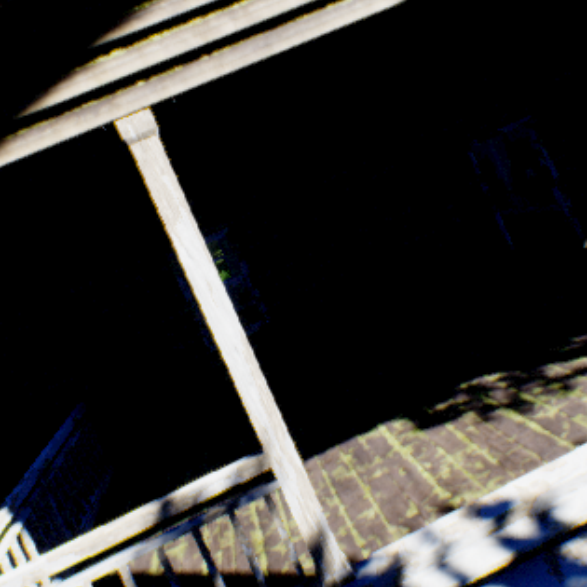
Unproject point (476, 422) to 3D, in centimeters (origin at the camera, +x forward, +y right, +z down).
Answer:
(580, 167, 113)

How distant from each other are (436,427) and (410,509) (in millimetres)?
1255

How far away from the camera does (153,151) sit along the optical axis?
3.81 m

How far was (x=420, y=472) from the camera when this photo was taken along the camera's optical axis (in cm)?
537

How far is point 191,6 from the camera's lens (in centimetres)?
374

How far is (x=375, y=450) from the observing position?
6.11m

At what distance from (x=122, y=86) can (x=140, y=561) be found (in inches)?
176

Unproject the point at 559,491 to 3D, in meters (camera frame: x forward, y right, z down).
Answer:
(4.33, 1.78, 1.29)

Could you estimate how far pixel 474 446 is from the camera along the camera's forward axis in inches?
213

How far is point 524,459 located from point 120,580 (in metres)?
3.74

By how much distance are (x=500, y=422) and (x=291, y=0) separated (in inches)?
158

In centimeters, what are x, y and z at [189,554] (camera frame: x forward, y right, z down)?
(570, -96, 230)

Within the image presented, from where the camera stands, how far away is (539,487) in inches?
172

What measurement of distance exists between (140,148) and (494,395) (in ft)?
13.9

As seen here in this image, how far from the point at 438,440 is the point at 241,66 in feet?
12.5

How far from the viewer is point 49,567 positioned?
403cm

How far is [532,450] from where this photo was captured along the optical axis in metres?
5.00

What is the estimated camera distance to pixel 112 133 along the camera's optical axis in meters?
4.00
